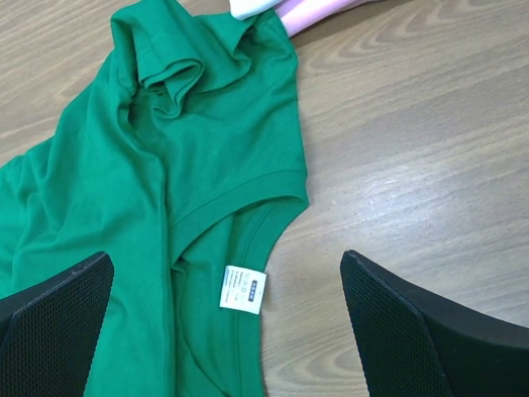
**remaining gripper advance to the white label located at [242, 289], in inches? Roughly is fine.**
2 inches

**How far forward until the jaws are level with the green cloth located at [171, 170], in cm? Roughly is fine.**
14 centimetres

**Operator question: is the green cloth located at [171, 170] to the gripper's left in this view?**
yes

